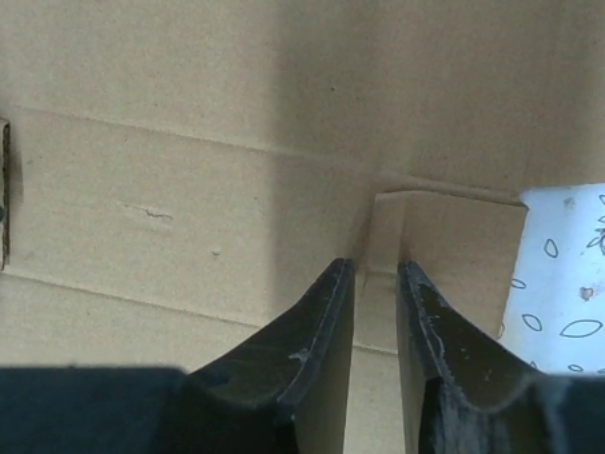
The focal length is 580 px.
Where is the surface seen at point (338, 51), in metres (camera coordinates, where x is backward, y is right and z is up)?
(-0.136, 0.009, 0.042)

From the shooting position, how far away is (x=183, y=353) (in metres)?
0.17

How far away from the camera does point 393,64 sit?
13.4cm

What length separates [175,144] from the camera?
15.3 cm

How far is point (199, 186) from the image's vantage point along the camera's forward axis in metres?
0.15

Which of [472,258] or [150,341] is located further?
[150,341]

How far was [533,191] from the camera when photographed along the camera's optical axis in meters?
0.14

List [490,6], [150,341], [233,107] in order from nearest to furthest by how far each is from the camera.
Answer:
[490,6]
[233,107]
[150,341]

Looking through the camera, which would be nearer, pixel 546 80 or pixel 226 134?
pixel 546 80

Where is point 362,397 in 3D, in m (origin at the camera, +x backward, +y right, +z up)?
(-0.164, 0.017, -0.048)

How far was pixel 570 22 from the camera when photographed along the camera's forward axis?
0.12 metres

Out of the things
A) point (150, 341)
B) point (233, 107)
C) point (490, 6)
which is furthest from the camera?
point (150, 341)

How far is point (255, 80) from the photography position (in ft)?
0.47

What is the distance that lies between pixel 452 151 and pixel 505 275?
0.116ft

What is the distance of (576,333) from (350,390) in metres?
0.06

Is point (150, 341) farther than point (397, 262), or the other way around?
point (150, 341)

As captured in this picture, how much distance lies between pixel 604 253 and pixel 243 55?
10.2 cm

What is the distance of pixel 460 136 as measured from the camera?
13.6cm

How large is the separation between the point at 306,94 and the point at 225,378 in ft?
0.27

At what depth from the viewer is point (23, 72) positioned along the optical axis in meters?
0.16

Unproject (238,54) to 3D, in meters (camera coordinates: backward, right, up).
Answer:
(-0.142, -0.015, 0.042)

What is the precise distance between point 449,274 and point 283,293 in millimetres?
45

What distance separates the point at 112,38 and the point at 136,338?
0.08 metres
